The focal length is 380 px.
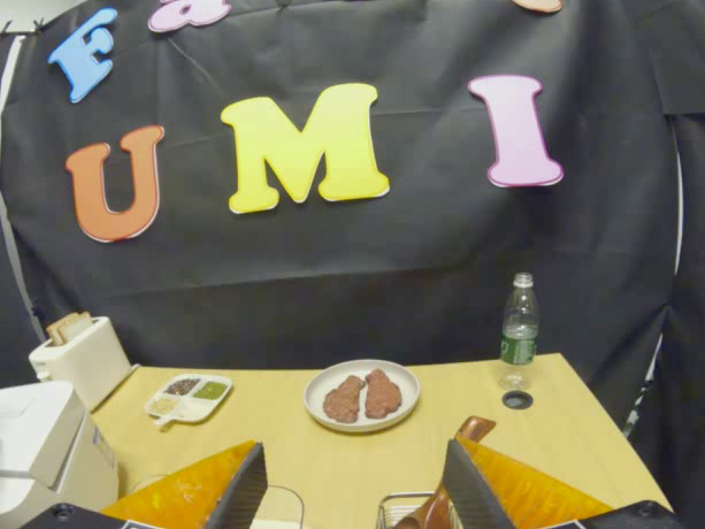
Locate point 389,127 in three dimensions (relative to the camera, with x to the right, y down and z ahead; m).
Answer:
(0.078, -0.338, 0.746)

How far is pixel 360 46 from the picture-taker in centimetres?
72.1

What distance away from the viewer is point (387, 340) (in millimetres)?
803

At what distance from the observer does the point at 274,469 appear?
0.43 meters

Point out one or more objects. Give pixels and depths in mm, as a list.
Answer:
- wooden spoon (433, 508): 233 mm

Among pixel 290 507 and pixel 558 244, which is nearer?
pixel 290 507

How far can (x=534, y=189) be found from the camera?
28.52 inches

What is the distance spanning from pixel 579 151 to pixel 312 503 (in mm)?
911

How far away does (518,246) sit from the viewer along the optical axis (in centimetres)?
74.8

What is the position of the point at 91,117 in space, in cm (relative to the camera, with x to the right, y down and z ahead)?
(-68.2, -46.9, 72.7)

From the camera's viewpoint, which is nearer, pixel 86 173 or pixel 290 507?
pixel 290 507

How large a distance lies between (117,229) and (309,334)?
0.57m

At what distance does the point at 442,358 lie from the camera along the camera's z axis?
31.56 inches

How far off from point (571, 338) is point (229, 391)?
0.78 m

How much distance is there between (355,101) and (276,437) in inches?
29.97

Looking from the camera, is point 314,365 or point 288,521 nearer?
point 288,521

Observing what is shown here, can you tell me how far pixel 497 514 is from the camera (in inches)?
2.94

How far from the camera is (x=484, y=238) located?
75.4 cm
